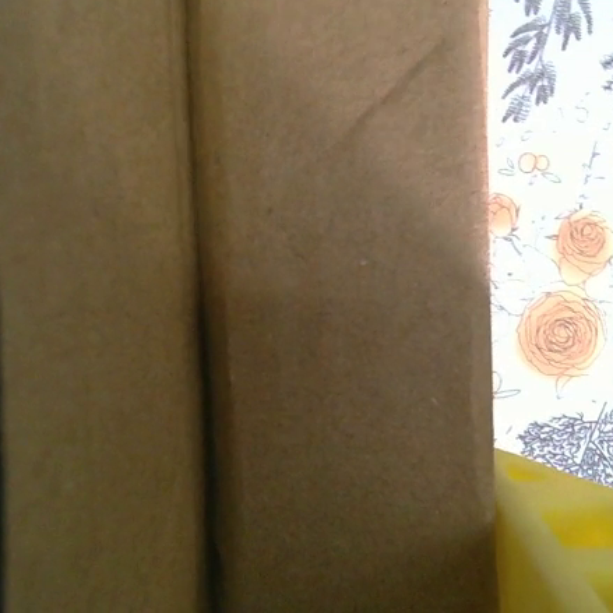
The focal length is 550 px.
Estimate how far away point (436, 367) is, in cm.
6.4
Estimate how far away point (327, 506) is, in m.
0.062
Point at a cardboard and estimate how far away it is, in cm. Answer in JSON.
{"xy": [337, 53], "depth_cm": 6.3}
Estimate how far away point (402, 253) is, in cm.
6.4
